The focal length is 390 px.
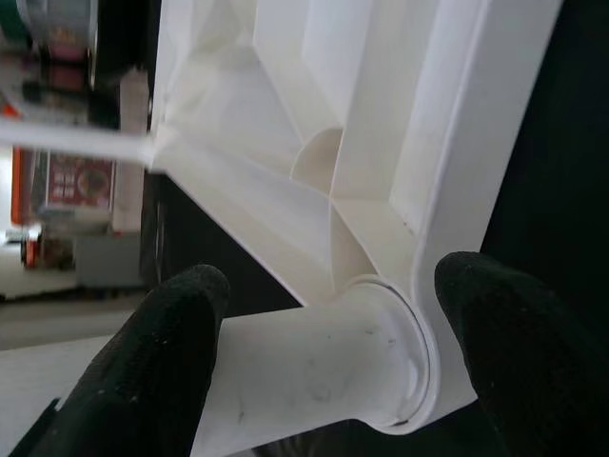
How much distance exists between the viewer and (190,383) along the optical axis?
7.2cm

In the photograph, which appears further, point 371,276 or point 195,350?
point 371,276

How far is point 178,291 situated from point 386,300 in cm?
6.3

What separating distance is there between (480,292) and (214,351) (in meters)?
0.057

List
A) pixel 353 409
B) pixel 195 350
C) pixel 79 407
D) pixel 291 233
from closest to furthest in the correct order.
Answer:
pixel 79 407
pixel 195 350
pixel 353 409
pixel 291 233

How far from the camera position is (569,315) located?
2.62 inches

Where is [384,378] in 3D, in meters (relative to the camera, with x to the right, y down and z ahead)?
(0.021, 0.041, 0.106)

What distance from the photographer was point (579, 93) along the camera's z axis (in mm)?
119

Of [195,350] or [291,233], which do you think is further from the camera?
[291,233]

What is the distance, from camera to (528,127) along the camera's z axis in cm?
13.2

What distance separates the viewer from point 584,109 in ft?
0.386

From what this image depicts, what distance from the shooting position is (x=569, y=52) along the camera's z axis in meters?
0.120

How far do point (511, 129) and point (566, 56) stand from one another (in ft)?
0.089

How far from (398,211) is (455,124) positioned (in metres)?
0.044

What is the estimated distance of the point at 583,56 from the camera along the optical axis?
4.61 inches

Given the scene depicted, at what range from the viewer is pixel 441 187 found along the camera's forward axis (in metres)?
0.116

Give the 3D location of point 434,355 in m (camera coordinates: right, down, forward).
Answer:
(0.035, 0.035, 0.107)

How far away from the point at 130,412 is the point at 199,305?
0.026 meters

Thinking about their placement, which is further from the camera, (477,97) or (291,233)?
(291,233)

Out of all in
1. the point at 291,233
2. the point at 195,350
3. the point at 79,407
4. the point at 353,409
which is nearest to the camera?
the point at 79,407

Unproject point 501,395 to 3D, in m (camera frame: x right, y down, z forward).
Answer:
(0.036, 0.032, 0.073)

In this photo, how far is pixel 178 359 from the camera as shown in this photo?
0.223 ft
